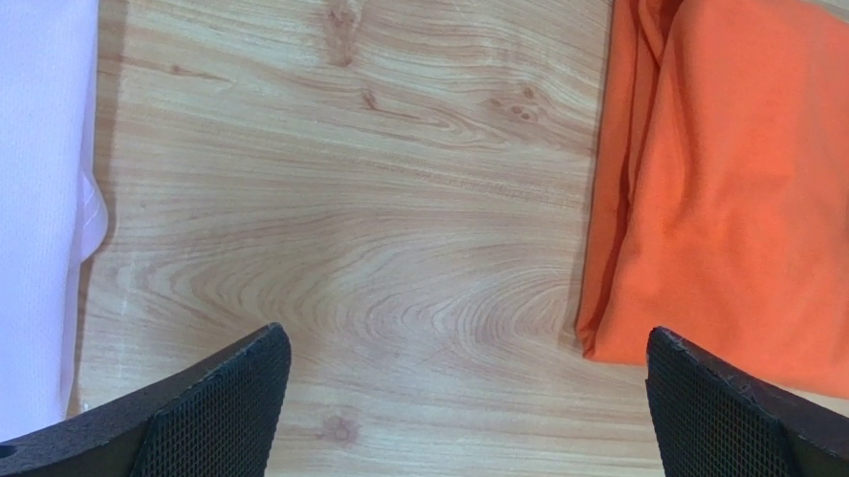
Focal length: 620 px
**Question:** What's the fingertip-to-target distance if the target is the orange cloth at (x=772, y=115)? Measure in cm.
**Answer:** 23.1

